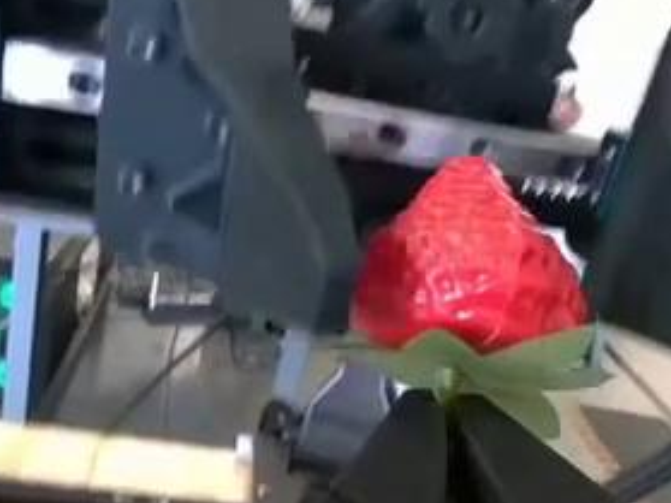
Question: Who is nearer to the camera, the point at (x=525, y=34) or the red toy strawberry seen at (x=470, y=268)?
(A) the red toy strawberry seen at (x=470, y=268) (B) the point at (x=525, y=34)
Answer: (A)

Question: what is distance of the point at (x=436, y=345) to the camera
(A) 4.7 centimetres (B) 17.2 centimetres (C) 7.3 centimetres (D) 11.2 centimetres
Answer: (D)

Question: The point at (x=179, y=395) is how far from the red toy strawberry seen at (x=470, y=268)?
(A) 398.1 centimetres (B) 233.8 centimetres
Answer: (B)

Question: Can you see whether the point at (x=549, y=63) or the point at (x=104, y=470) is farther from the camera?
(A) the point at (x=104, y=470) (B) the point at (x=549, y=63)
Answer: (A)

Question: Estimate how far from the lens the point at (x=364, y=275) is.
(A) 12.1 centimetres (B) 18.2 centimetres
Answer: (A)

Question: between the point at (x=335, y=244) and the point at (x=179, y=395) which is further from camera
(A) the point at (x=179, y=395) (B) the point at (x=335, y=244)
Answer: (A)

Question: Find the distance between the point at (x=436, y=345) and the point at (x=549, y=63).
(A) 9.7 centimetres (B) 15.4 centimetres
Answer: (A)

